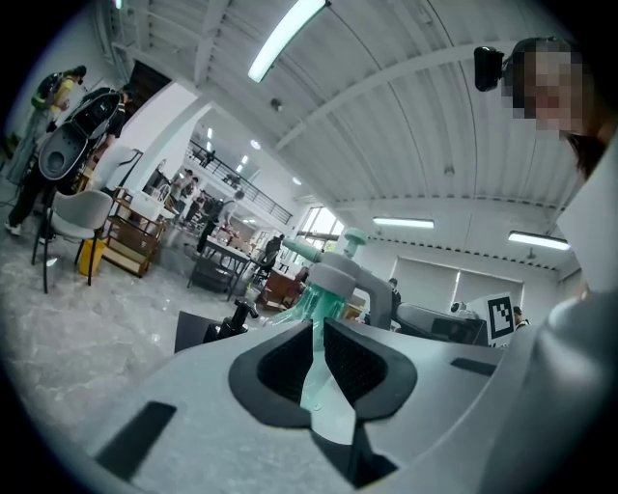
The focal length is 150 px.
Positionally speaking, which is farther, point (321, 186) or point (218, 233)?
point (321, 186)

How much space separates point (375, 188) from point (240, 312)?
9.374 ft

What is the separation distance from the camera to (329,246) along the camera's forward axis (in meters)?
4.444

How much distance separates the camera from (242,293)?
96.72 inches

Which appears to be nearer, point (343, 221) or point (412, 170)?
point (412, 170)

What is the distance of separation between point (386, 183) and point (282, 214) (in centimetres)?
361.3

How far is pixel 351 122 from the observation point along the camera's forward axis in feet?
5.029

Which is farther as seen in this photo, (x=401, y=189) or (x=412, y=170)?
(x=401, y=189)

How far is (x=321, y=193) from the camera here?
10.549ft

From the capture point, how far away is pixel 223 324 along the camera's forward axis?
20.6 cm

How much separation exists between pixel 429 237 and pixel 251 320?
4.013 meters

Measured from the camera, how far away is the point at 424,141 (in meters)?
1.262

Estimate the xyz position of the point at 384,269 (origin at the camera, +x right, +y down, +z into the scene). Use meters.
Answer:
(2.030, 0.678, 3.919)

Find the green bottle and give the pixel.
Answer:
(324, 290)

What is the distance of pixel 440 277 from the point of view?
2.984 metres

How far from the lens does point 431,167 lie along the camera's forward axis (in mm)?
1515

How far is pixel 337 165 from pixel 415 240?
280.0 cm

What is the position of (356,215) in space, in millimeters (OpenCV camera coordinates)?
(1142, -812, 3759)
